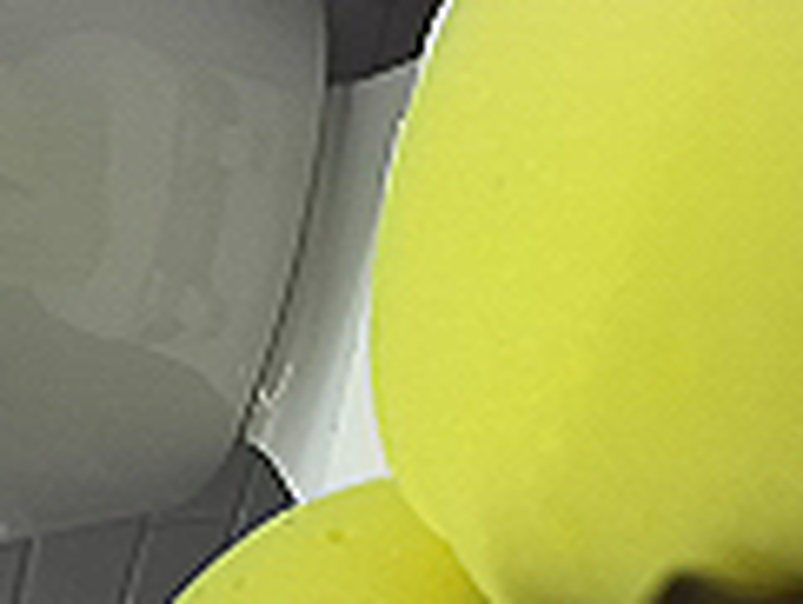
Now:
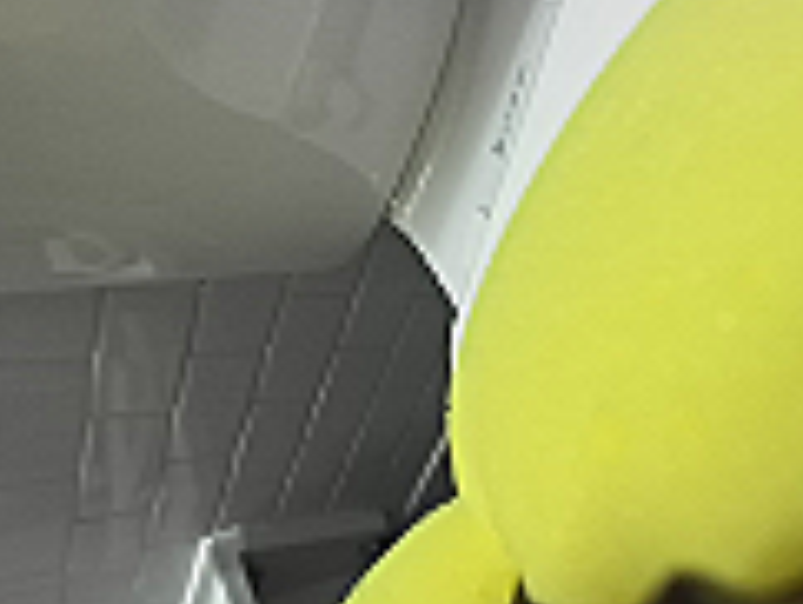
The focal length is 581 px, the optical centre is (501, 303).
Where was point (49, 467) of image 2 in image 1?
out of view
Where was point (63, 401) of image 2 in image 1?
out of view
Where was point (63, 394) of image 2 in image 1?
out of view
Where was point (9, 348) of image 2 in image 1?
out of view
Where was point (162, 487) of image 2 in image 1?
out of view
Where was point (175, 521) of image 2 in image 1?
out of view
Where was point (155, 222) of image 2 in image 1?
out of view
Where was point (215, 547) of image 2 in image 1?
out of view
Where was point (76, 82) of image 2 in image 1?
out of view
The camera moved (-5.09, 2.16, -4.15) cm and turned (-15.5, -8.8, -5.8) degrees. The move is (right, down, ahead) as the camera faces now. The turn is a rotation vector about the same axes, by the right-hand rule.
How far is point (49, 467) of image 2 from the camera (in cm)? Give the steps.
Same point in image 1: out of view, so can't triangulate
Depth by eye ~ 59.3 cm
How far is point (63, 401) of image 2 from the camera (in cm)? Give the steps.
Same point in image 1: out of view, so can't triangulate
Depth by eye ~ 55.7 cm
